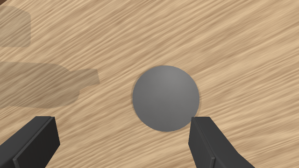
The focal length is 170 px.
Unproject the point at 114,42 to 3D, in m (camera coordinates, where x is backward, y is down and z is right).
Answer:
(-0.249, -0.060, -0.051)

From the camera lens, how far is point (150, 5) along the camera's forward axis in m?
0.236

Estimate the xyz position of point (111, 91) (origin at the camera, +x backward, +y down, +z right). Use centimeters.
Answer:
(-25.5, 1.1, -5.6)

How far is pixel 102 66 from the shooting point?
25.4 cm

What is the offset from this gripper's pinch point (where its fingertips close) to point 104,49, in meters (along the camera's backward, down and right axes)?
(-0.155, -0.077, -0.052)

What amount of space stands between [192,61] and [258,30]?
3.54 inches

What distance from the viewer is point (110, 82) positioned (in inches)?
10.00

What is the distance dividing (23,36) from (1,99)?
0.375ft

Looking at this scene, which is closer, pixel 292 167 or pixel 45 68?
pixel 292 167

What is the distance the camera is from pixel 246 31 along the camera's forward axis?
0.220 meters

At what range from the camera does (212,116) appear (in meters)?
0.235

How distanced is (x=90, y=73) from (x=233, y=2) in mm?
219

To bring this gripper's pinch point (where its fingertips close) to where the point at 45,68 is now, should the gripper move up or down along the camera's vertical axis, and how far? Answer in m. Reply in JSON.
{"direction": "up", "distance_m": 0.052}

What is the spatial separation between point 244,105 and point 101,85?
0.662ft

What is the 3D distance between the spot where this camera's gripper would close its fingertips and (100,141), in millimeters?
189

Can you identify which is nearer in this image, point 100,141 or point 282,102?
point 282,102

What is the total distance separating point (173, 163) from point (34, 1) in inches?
12.65

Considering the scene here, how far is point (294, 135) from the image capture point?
221mm

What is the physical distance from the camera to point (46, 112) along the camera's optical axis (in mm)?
275

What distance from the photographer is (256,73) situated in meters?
0.222

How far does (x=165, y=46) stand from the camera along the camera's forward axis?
0.237 metres

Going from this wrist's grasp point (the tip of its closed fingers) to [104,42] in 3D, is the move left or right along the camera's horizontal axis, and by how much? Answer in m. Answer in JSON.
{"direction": "left", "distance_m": 0.051}

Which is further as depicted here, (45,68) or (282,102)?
(45,68)

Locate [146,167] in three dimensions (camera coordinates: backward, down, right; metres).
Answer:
(-0.256, 0.125, -0.005)

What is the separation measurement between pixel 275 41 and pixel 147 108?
187 millimetres
